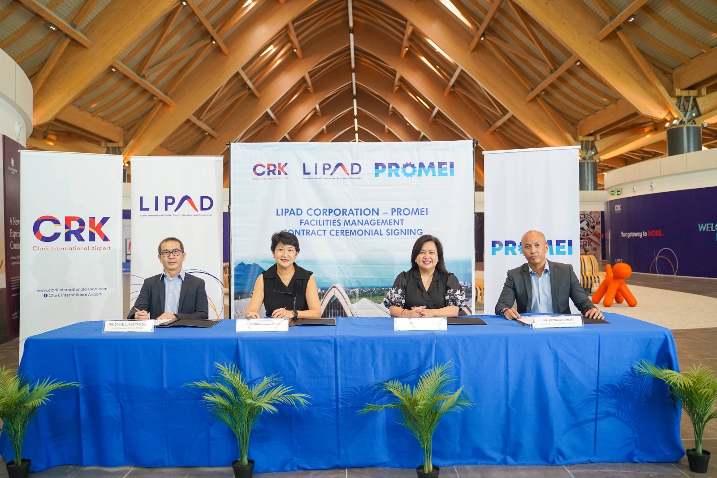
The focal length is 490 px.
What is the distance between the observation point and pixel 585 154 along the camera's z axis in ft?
45.2

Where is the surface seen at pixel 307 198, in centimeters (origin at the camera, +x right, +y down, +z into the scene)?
(-43, -34, 408)

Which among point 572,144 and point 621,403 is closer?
point 621,403

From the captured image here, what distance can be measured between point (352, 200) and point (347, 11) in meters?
13.0

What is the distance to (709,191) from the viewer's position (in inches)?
421

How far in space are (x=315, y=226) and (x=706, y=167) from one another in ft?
33.8

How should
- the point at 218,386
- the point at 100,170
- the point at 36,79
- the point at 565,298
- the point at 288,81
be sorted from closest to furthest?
the point at 218,386 < the point at 565,298 < the point at 100,170 < the point at 36,79 < the point at 288,81

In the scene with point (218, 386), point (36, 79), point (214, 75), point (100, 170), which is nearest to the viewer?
point (218, 386)

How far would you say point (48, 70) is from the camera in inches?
330

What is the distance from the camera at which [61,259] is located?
3871mm

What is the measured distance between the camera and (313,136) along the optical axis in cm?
2408

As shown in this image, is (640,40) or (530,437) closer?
(530,437)

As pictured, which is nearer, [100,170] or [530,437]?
[530,437]

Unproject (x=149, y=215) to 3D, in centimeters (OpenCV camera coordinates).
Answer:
(-173, -20, 406)

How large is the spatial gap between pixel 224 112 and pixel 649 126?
1239 cm

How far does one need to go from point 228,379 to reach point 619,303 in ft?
25.2

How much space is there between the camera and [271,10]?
12.0 meters

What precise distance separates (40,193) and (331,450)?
316 centimetres

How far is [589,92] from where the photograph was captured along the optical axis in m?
11.5

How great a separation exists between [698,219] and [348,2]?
10.6 m

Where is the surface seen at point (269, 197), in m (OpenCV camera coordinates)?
(-0.74, -0.35, 4.09)

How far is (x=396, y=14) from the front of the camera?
46.4 ft

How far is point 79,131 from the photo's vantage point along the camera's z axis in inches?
459
